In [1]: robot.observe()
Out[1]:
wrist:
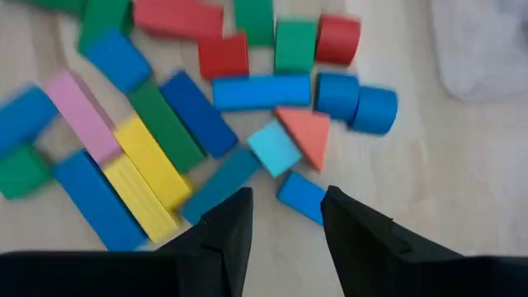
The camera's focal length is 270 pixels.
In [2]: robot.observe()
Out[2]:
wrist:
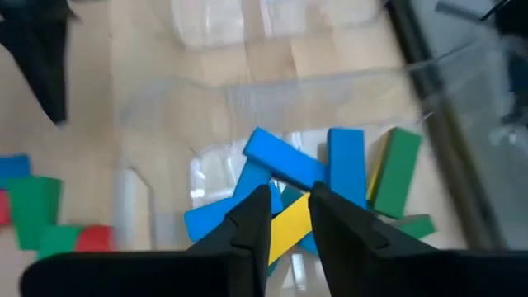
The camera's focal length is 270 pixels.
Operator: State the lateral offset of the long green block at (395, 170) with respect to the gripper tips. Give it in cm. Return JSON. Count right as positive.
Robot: {"right_cm": 9.8}
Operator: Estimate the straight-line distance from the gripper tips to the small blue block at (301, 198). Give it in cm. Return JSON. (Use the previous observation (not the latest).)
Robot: {"value_cm": 10.3}
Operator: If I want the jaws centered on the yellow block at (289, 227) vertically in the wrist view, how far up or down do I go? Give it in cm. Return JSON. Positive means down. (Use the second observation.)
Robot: {"down_cm": 7.3}
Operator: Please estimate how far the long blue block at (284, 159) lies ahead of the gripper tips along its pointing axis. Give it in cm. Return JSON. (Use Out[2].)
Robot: {"value_cm": 10.9}
